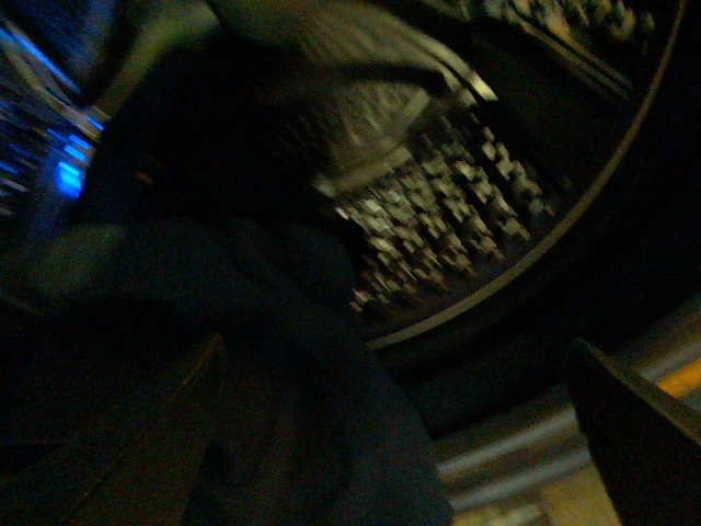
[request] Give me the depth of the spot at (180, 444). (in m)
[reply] 0.080 m
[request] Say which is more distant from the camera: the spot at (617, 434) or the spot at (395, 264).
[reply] The spot at (395, 264)
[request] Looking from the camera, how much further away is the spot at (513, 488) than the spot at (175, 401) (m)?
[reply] 0.159 m
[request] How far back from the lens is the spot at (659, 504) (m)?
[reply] 0.072 m
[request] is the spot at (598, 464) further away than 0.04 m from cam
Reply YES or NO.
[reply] YES
